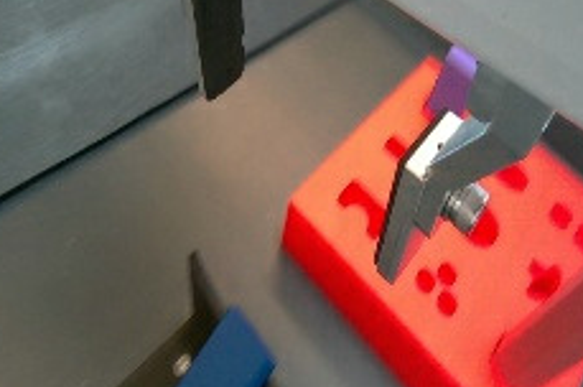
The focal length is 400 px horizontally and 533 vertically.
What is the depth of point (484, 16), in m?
0.06
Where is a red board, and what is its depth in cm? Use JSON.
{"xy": [441, 322], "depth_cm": 29.4}
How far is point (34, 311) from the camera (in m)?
0.30
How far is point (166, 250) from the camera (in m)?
0.34
